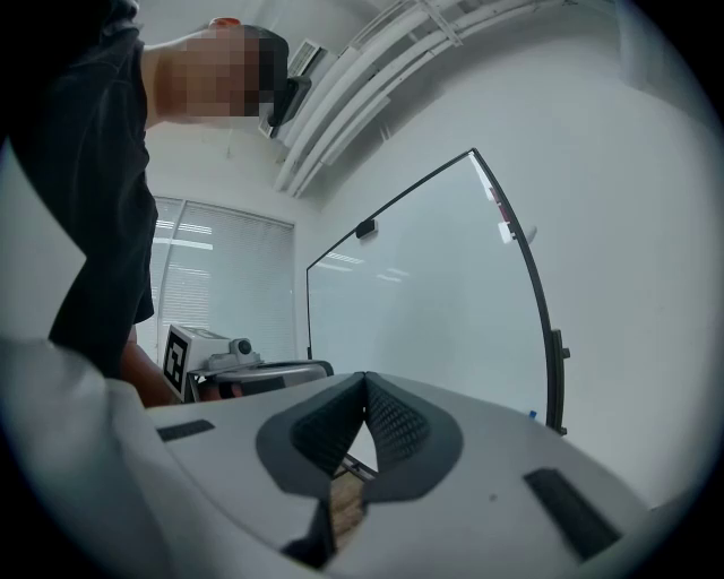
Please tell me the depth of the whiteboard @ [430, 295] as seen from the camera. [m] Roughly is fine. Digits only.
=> 0.51
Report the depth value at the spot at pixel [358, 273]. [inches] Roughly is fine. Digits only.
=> 31
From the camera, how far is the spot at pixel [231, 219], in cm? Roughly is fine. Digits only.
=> 126
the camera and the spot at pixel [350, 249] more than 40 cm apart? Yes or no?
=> yes
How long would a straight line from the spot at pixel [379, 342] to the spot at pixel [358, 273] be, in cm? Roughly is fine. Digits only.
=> 33
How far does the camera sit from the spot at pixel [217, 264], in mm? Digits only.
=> 1150
